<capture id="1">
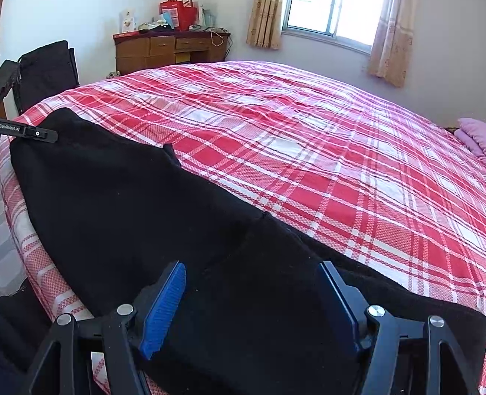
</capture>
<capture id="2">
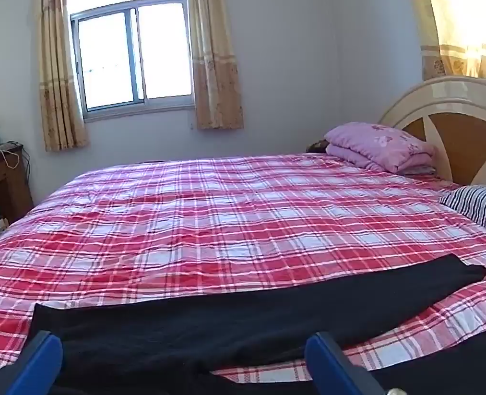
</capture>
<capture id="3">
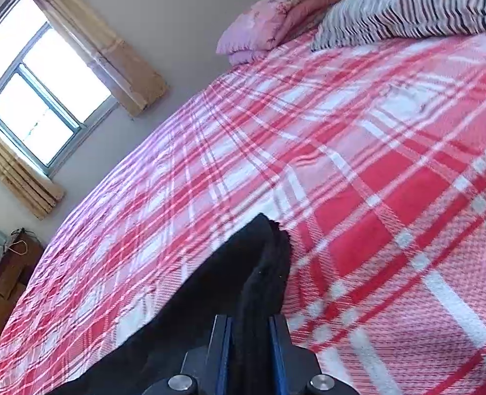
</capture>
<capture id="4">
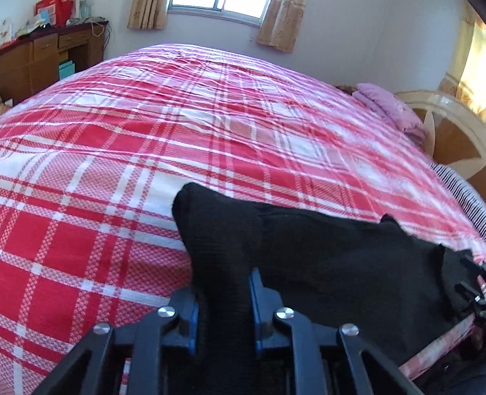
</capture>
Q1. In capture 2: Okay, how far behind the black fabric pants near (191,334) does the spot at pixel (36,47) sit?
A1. 59.2 inches

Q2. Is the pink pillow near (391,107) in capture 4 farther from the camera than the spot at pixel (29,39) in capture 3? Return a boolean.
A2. false

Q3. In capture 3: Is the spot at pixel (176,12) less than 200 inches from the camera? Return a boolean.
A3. true

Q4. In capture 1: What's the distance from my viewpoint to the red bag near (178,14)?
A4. 69.3 inches

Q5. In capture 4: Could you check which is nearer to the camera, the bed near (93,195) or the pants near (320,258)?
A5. the bed

